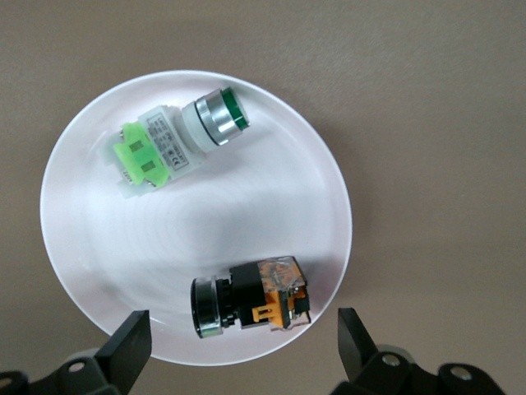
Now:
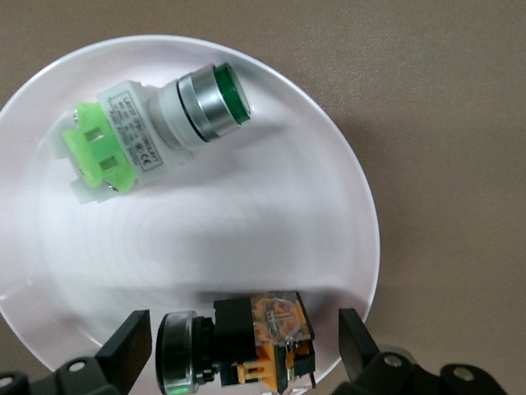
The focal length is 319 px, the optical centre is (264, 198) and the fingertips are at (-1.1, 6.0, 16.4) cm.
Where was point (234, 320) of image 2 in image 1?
[247, 278]
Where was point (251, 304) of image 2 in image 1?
[258, 267]
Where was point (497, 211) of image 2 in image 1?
[439, 183]
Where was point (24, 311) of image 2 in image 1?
[77, 282]
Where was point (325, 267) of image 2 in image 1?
[312, 235]
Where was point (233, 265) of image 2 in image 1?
[242, 239]
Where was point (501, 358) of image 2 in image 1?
[454, 296]
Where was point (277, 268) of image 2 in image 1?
[276, 239]
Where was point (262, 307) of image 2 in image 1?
[267, 268]
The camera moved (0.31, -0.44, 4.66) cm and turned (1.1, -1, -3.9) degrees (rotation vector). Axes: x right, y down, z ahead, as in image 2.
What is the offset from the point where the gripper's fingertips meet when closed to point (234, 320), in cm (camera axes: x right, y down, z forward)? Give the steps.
Same point in image 1: (247, 278)
Lens distortion: small
Corrected for the turn = (247, 278) rotated by (-1.1, 1, 3.9) degrees = (247, 283)
Disparity in y = 283 − 320 = -37 px
Pixels from centre = 283 − 198 = 85 px
Depth = (focal length × move down − pixels from centre × move ahead) / disparity = (319 × (-0.44) − 85 × 4.66) / (-37) = (-140.36 − 396.1) / (-37) = -536.46 / (-37) = 14.5 cm
Right of the camera = (x − centre x) × depth / focal length = (234 − 264) × 14.5 / 319 = -1.4 cm
Down from the camera = (y − centre y) × depth / focal length = (320 − 198) × 14.5 / 319 = 5.5 cm
From the fingertips = (right, down, depth) − fingertips = (-1.4, 5.5, 14.5) − (-1.1, 6.0, 16.4) = (-0.3, -0.5, -1.9) cm
If I closed now, would that point be between the fingertips? yes
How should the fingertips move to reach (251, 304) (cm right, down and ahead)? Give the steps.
Same point in image 1: (258, 267)
Lens distortion: small
Corrected for the turn = (258, 267) rotated by (-1.1, 1, 3.9) degrees = (259, 273)
Disparity in y = 273 − 304 = -31 px
Pixels from centre = 273 − 198 = 75 px
Depth = (focal length × move down − pixels from centre × move ahead) / disparity = (319 × (-0.44) − 75 × 4.66) / (-31) = (-140.36 − 349.5) / (-31) = -489.86 / (-31) = 15.8 cm
Right of the camera = (x − centre x) × depth / focal length = (251 − 264) × 15.8 / 319 = -0.6 cm
Down from the camera = (y − centre y) × depth / focal length = (304 − 198) × 15.8 / 319 = 5.3 cm
From the fingertips = (right, down, depth) − fingertips = (-0.6, 5.3, 15.8) − (-1.1, 6.0, 16.4) = (0.5, -0.7, -0.6) cm
If I closed now, would that point be between the fingertips? yes
